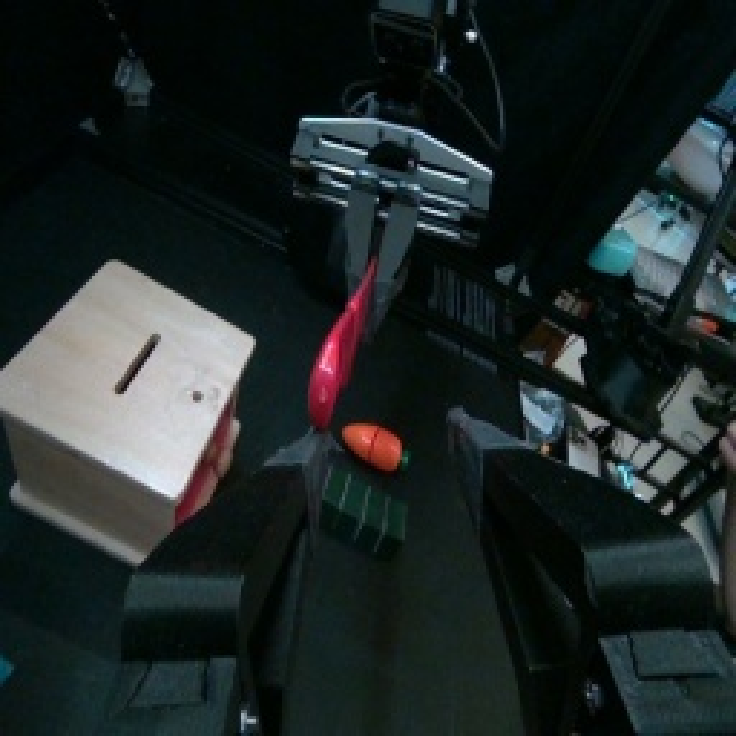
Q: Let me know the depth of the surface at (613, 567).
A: around 7 cm
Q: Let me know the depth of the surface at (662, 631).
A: around 7 cm
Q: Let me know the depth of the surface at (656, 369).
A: around 82 cm
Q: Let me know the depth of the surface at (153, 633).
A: around 7 cm
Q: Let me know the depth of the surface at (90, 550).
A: around 41 cm
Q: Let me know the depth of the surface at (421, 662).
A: around 47 cm
